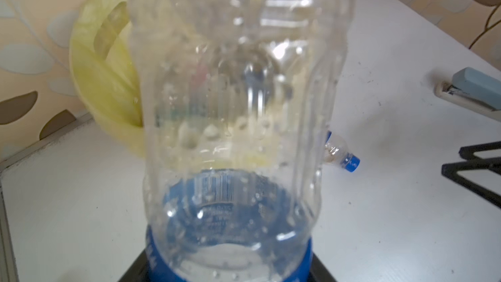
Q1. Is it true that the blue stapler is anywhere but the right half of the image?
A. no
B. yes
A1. A

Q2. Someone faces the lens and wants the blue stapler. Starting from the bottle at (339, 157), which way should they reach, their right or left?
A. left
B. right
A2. A

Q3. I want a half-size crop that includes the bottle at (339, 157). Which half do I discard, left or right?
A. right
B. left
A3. B

